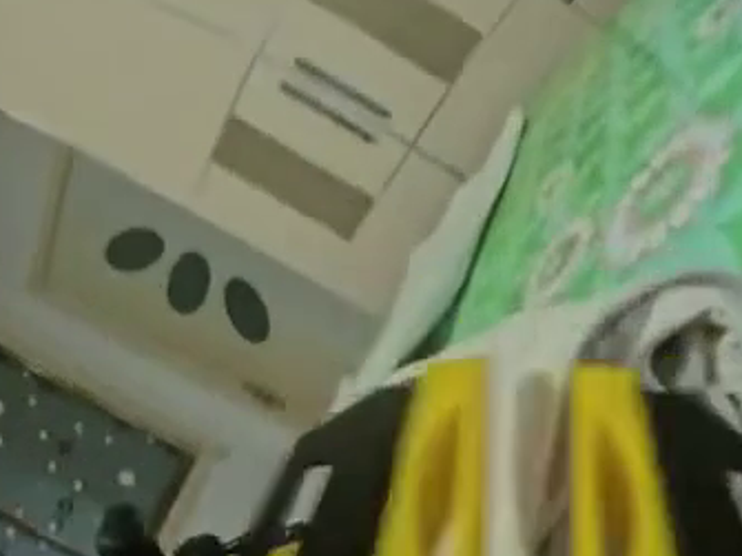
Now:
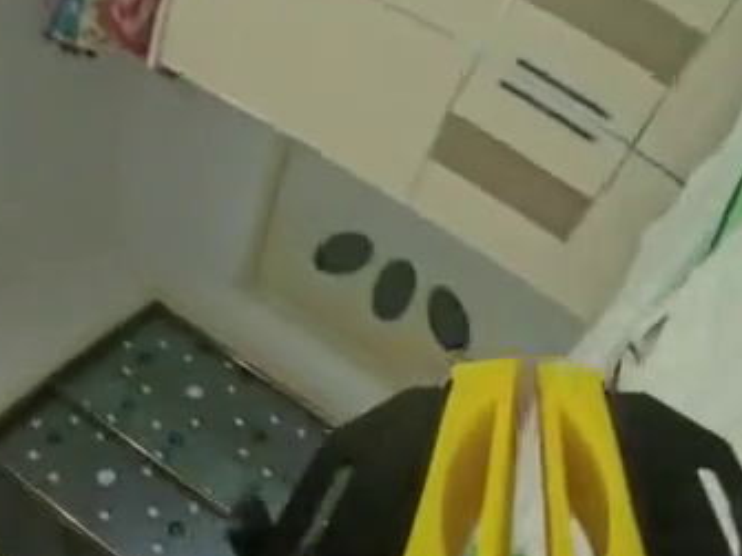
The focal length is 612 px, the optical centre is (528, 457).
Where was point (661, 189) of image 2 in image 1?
[440, 187]
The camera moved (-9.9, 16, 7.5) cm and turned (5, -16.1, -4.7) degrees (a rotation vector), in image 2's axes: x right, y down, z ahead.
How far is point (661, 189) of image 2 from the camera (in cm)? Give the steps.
Same point in image 1: (440, 187)
Lens distortion: too large to triangulate
Depth ≈ 169.7 cm
